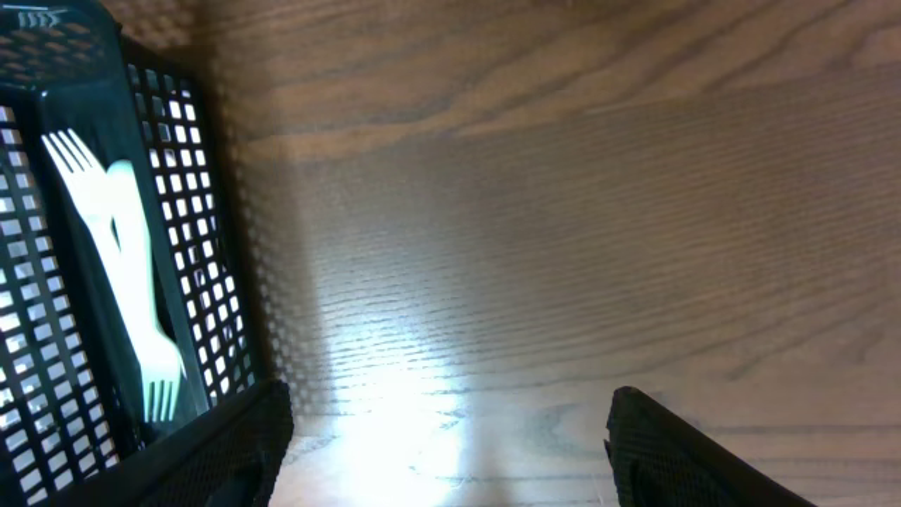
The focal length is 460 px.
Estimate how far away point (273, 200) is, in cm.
28.1
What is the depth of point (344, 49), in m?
0.26
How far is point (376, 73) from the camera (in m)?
0.26
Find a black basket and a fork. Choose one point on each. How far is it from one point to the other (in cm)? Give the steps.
Black basket: at (86, 83), depth ≈ 26.4 cm
Fork: at (104, 195), depth ≈ 27.3 cm
Gap in the image plane ≈ 6.4 cm
Depth gap = 27.3 − 26.4 = 0.9 cm
Distance = √(gap in the image plane² + depth gap²) = √(6.4² + 0.9²) = 6.5 cm
